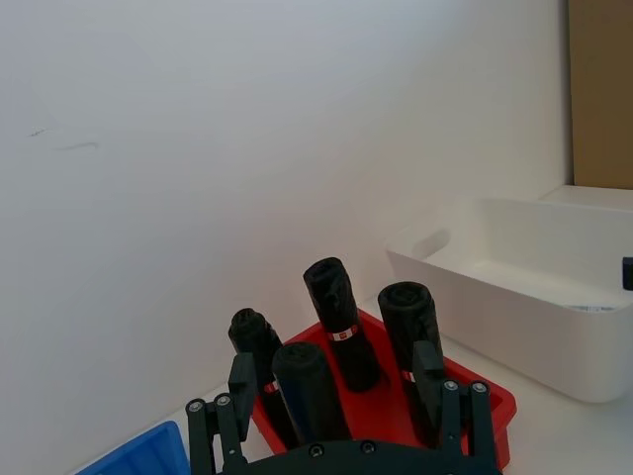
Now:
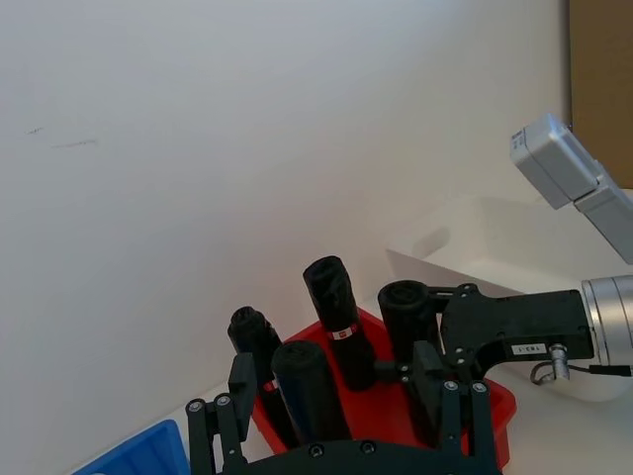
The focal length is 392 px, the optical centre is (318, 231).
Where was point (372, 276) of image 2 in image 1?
[372, 277]
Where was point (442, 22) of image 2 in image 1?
[441, 23]
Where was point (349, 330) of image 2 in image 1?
[349, 331]
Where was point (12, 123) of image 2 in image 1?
[13, 125]
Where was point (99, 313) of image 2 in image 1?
[100, 314]
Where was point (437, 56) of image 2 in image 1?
[437, 58]
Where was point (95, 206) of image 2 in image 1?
[96, 208]
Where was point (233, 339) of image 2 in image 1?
[234, 340]
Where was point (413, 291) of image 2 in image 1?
[414, 292]
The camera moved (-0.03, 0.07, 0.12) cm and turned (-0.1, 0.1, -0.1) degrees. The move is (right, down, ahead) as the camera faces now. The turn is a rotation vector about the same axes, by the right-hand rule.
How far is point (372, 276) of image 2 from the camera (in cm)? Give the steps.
Same point in image 1: (372, 277)
Lens distortion: small
Corrected for the turn = (372, 277) rotated by (0.1, -0.1, 0.1) degrees = (371, 276)
Parallax in x = 371 − 372 = -1 px, too small to triangulate
Estimated depth ≈ 64.1 cm
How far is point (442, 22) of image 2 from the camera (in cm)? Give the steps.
Same point in image 1: (441, 23)
Lens distortion: small
Corrected for the turn = (441, 23) rotated by (0.1, -0.1, 0.1) degrees = (441, 22)
Parallax in x = 441 − 442 = -1 px, too small to triangulate
Estimated depth ≈ 60.7 cm
